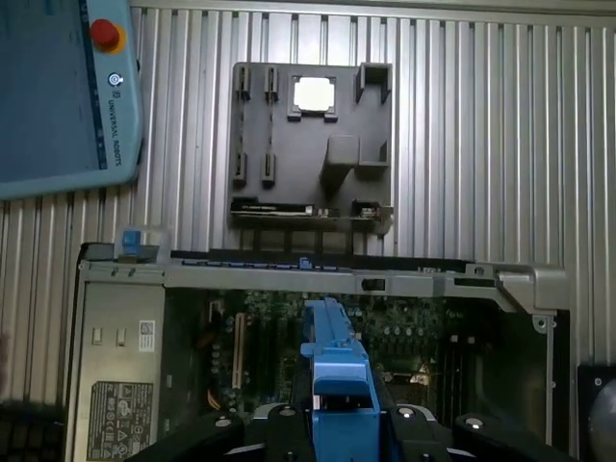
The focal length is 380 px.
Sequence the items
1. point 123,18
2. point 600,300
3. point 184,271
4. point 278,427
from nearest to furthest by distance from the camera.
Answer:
point 278,427
point 184,271
point 123,18
point 600,300

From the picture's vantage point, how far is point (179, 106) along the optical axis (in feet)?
1.596

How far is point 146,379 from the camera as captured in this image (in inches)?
12.24

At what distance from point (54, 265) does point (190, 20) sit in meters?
0.364

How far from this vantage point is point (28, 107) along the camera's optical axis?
0.457 m

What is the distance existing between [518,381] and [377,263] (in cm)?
19.0

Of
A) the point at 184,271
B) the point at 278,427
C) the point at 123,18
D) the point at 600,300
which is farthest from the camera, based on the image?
the point at 600,300

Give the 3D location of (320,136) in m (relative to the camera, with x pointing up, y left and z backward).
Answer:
(0.126, -0.017, -0.481)

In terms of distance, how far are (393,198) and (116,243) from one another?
0.324 meters

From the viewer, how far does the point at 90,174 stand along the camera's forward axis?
0.449m

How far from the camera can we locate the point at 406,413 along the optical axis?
9.9 cm

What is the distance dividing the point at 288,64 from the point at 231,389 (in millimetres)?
411

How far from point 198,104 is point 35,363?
39.0 centimetres

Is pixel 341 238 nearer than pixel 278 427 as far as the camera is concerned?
No

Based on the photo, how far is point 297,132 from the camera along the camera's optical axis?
0.480 meters

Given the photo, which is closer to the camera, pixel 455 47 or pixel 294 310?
pixel 294 310

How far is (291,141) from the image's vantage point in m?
0.479

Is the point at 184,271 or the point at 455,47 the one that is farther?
the point at 455,47

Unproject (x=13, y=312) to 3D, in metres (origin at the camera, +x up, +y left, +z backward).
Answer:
(-0.098, 0.374, -0.477)

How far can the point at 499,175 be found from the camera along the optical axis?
0.493 metres

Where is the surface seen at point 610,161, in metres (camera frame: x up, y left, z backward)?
(0.099, -0.403, -0.498)

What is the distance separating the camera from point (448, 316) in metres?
0.462

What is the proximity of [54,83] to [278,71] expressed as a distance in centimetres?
27.3
